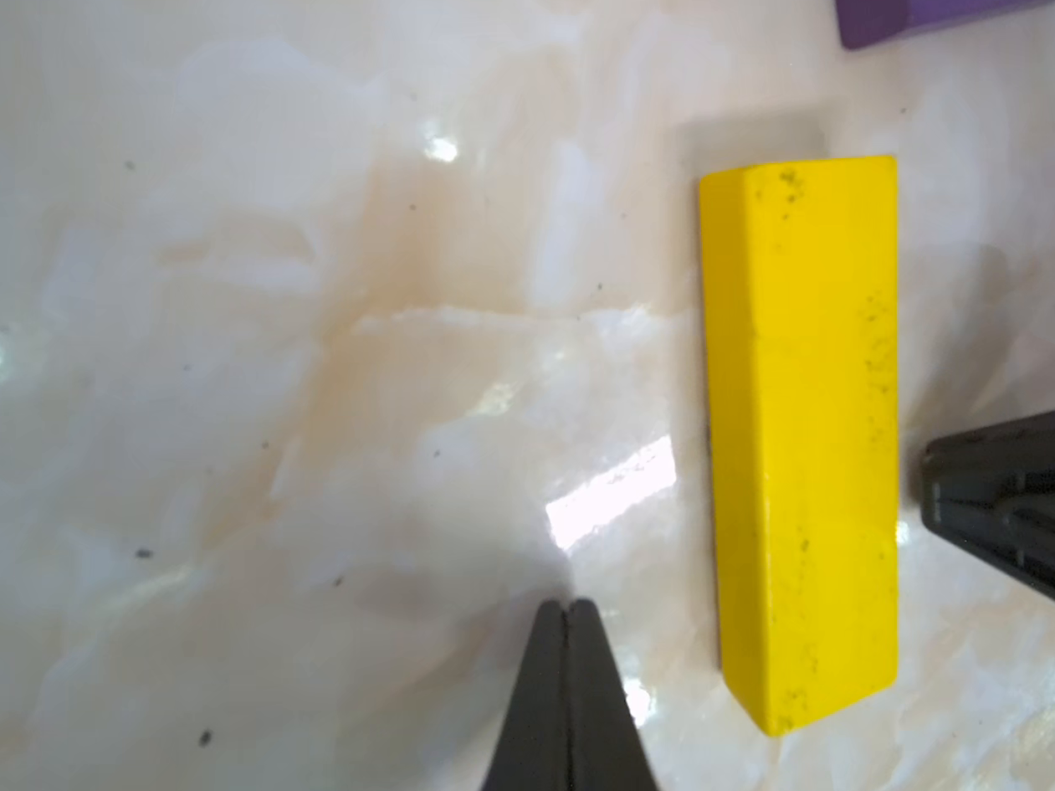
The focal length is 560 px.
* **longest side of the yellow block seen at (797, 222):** 9.1 centimeters
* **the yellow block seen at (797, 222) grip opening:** 3.2 centimeters
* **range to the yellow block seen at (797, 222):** 8.6 centimeters
